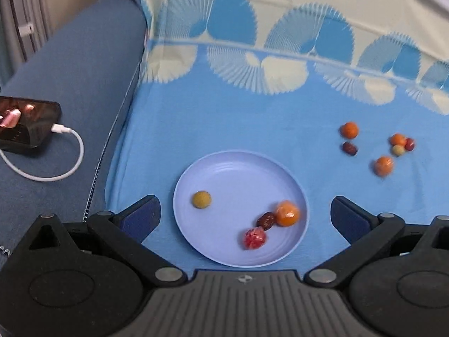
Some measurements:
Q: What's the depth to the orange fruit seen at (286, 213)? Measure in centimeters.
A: Roughly 36.1 centimeters
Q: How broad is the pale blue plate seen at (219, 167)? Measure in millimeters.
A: Roughly 198 millimeters
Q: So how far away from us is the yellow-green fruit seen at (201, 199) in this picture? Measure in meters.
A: Roughly 0.366 meters
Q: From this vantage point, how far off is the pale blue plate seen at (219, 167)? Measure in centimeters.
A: Roughly 42.4 centimeters
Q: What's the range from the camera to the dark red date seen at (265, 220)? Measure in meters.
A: Roughly 0.358 meters
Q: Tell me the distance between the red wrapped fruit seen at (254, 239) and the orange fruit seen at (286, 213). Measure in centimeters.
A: Roughly 6.3 centimeters
